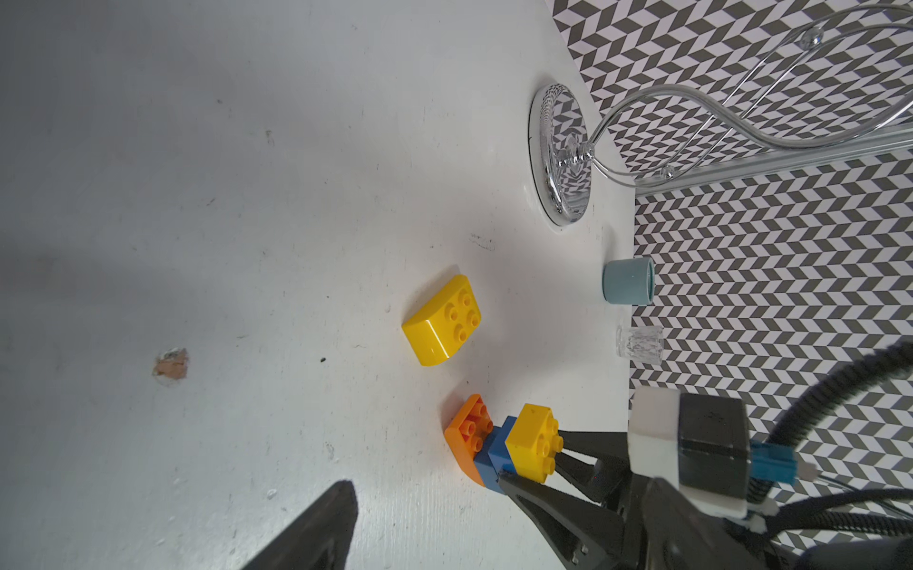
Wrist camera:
which way from the jaws is the small blue brick at (499, 456) in the image, right or left?
A. left
B. right
B.
What displacement of the small blue brick at (499, 456), in camera-frame left/right, up/down and forward/back, would make it coincide with the orange oblong brick at (471, 426)?
A. 2.0 centimeters right, then 1.4 centimeters up, then 1.6 centimeters forward
B. 2.0 centimeters left, then 1.4 centimeters up, then 1.6 centimeters forward
B.
